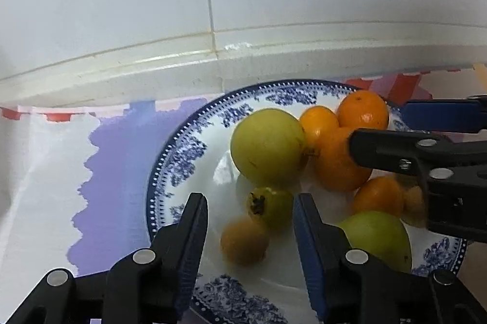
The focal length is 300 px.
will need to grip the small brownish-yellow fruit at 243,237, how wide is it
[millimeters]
Close to 26 millimeters.
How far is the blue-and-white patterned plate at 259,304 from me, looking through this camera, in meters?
Its depth is about 0.13 meters.
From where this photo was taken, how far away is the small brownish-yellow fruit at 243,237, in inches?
Estimated at 6 inches.
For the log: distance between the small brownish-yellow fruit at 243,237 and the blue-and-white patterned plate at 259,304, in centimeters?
My estimate is 4 centimeters.
